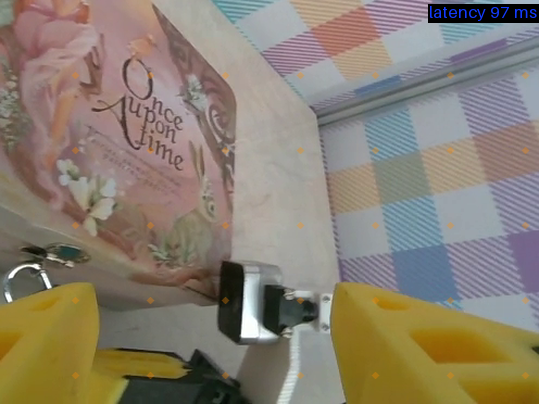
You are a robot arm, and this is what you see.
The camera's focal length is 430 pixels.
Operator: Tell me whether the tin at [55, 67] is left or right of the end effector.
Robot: left
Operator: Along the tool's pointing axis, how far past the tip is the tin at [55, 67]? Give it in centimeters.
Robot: 12.9 cm
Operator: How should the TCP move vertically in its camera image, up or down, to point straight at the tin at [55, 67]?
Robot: up
